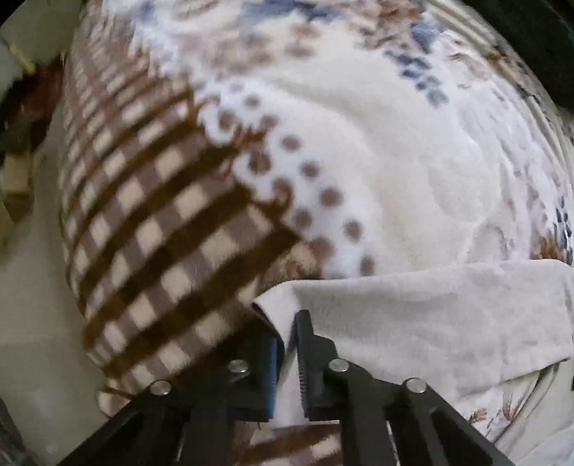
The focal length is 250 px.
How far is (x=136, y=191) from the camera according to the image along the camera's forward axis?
0.468ft

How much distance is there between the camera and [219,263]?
0.446 feet

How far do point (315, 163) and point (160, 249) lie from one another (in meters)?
0.11

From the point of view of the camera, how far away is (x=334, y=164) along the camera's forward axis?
0.498 feet

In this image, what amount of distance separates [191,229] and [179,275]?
27 mm

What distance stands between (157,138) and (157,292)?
10.4 centimetres

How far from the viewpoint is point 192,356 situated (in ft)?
0.41

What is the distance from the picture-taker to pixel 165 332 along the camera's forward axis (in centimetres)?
12.8

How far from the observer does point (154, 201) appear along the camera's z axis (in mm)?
141

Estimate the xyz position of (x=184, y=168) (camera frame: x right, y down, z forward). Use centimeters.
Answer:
(-6.4, -4.1, 14.6)

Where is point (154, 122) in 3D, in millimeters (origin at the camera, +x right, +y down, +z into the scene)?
(-97, -83, 156)

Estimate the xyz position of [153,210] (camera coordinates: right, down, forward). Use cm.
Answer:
(-8.2, -1.5, 14.0)

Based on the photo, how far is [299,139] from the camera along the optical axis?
0.15m

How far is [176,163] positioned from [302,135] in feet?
0.27

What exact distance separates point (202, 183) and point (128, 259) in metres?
0.07

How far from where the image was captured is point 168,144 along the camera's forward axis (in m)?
0.15

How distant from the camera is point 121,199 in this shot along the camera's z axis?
0.14 metres
